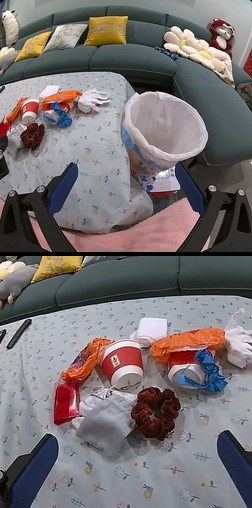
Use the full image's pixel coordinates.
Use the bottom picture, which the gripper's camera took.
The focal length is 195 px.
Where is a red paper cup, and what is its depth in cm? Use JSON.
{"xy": [123, 364], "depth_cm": 33.6}
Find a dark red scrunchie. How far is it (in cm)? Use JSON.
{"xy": [155, 413], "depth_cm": 28.9}
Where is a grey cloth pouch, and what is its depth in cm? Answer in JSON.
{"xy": [108, 425], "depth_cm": 27.1}
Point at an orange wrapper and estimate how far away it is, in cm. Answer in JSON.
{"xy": [188, 340], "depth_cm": 31.2}
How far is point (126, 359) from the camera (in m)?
0.34
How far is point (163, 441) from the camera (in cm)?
26.9
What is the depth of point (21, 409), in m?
0.37
